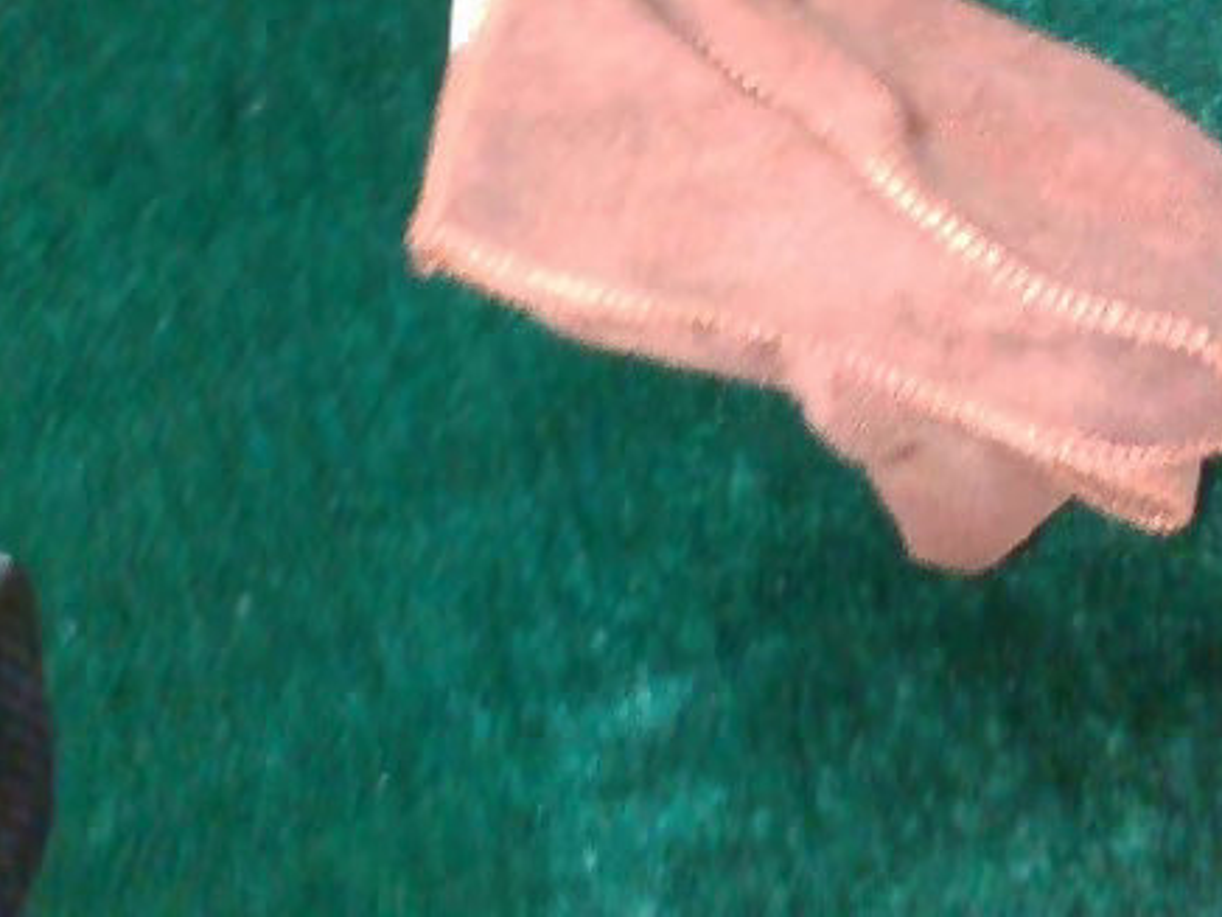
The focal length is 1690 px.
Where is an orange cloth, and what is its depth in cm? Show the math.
Position in the image: (850, 248)
Edge pixels: (737, 376), (977, 4)
Size in the image = √((977 - 737)² + (376 - 4)²) = 443 px
Real size ≈ 8.7 cm
Distance from the camera = focal length · real size / size in the image = 1690 · 8.7 / 443 = 33.2 cm
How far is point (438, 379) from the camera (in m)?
0.33
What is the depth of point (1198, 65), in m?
0.34
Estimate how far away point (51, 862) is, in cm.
11.0
